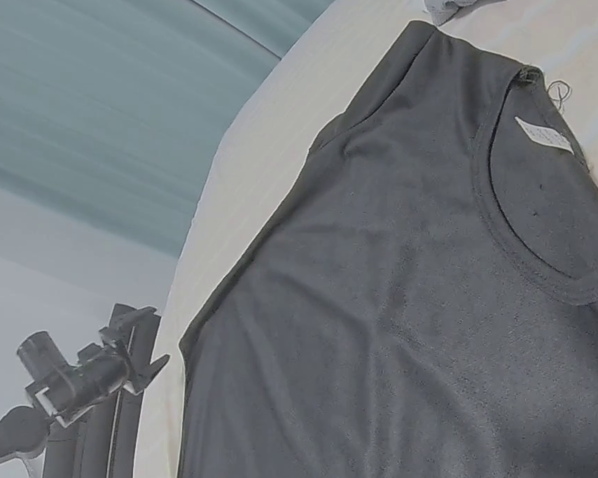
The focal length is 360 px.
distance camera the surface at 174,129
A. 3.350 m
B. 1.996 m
B. 1.996 m
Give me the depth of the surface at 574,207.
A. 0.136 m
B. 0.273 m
A. 0.136 m
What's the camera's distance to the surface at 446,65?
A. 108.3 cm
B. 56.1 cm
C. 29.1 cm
C. 29.1 cm
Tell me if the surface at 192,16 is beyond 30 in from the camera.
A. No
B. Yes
B. Yes
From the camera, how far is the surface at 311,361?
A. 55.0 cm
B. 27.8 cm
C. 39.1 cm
B. 27.8 cm
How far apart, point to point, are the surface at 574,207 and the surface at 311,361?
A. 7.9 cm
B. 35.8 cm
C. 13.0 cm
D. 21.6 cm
D. 21.6 cm
